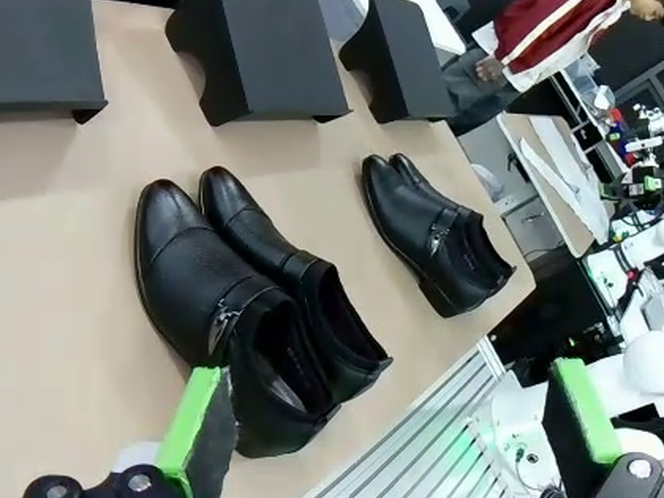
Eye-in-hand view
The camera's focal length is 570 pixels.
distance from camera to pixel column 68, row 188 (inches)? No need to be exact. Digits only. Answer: 19
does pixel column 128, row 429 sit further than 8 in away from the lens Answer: yes
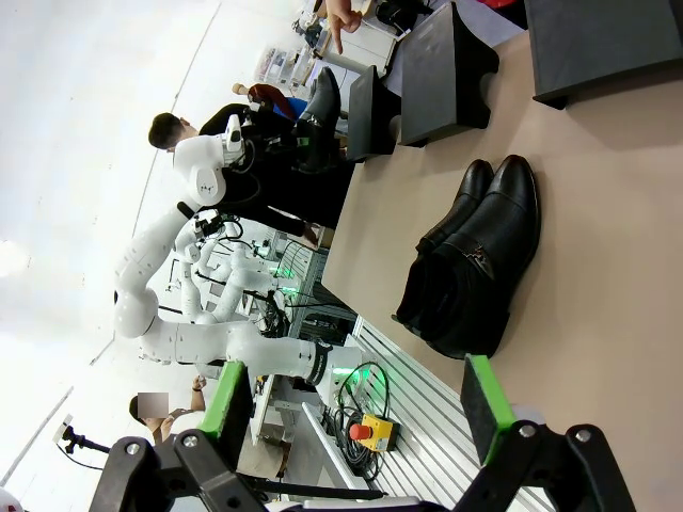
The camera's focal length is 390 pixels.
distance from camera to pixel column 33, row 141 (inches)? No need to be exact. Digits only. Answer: 127
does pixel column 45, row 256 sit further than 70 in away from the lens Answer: yes
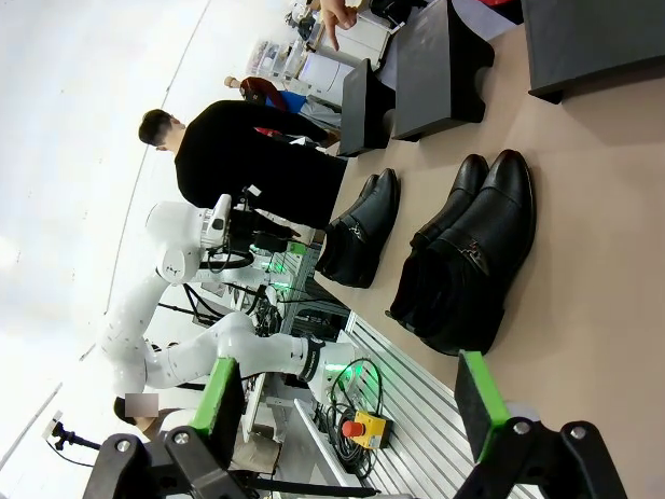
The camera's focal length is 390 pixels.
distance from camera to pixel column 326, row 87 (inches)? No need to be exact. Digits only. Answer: 158
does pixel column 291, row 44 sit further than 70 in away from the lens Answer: yes
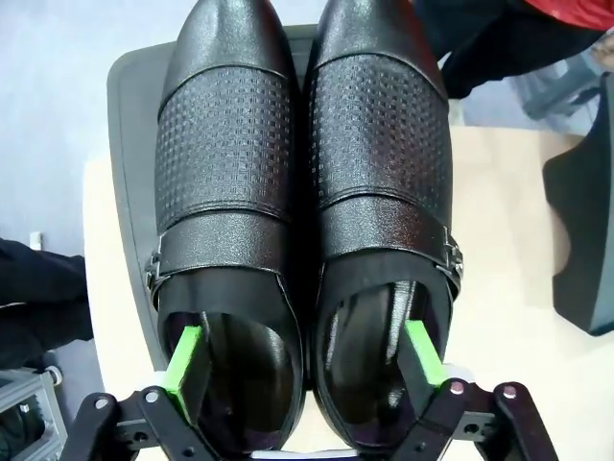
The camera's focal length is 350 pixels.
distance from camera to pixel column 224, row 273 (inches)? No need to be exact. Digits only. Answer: 5
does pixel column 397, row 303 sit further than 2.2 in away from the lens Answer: yes
